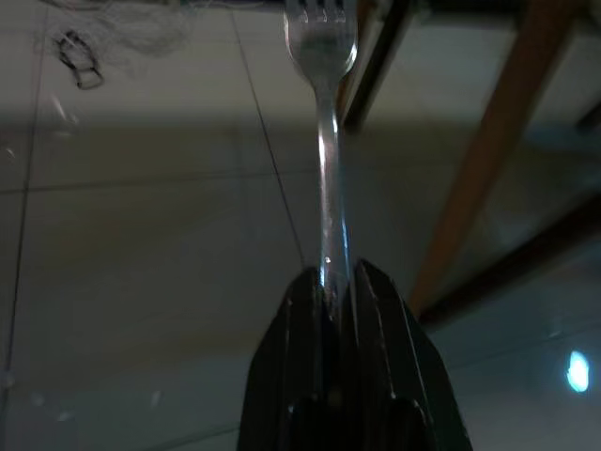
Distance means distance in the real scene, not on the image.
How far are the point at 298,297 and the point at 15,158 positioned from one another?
1.008 metres

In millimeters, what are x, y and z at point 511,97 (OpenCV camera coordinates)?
(216, -132, 396)

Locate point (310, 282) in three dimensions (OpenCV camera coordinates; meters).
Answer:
(0.002, 0.014, 0.091)

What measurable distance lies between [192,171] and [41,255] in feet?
1.176

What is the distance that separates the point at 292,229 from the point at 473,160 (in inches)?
20.23

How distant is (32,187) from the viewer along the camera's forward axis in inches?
32.55

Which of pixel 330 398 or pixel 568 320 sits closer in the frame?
pixel 330 398

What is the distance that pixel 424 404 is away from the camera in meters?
0.064

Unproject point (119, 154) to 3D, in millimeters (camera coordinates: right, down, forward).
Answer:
(-434, -163, 898)

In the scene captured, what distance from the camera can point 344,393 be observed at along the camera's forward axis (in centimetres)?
7.6

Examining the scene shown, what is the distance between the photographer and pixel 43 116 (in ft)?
2.959

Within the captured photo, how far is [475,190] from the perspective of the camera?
18.72 inches

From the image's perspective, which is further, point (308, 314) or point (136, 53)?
point (136, 53)

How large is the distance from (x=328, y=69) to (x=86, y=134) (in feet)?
3.107

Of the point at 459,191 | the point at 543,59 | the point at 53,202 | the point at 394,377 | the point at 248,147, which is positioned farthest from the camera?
the point at 248,147

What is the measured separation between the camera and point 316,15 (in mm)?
133

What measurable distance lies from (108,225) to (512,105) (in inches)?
30.75

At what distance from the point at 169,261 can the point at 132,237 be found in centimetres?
9.7

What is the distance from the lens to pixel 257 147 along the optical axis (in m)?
1.002

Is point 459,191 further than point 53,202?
No

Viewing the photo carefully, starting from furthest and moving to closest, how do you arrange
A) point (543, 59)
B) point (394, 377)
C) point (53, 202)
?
1. point (53, 202)
2. point (543, 59)
3. point (394, 377)

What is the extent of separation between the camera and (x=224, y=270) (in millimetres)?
833

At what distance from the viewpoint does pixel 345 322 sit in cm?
8.9
